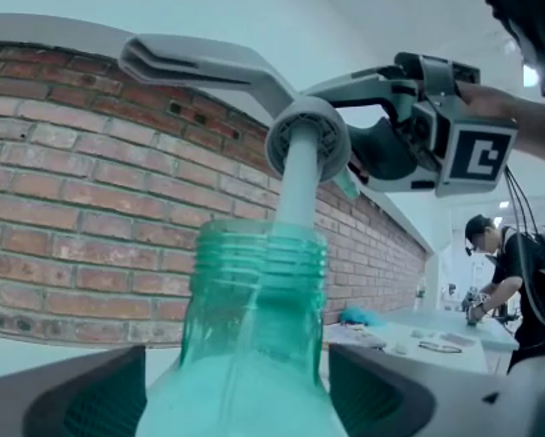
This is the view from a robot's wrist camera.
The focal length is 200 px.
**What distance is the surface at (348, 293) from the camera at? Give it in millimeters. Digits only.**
940

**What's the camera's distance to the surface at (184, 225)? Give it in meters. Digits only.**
0.463

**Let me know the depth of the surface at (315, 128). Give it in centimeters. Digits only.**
15.2

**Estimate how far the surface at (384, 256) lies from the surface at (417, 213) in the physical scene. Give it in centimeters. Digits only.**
57.5

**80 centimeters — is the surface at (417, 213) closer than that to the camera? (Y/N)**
N

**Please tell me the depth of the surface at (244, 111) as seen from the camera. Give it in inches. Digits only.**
23.0

